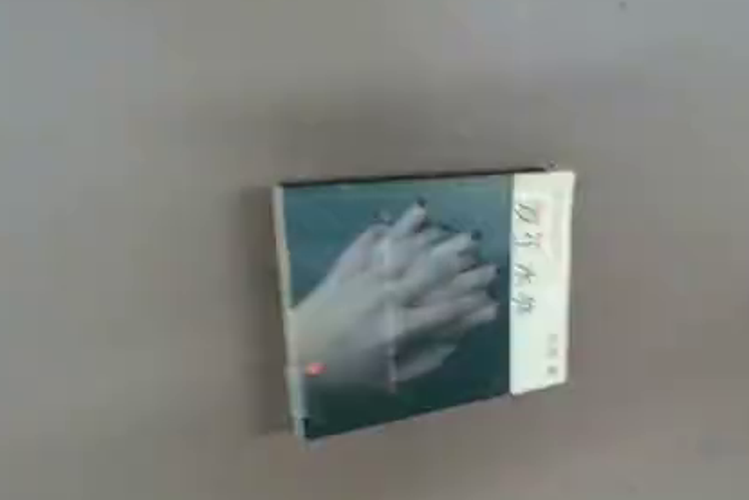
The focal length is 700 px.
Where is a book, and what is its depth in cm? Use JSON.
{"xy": [425, 284], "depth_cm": 46.9}
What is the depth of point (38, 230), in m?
0.384
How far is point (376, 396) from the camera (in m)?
0.471
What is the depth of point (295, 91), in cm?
41.9
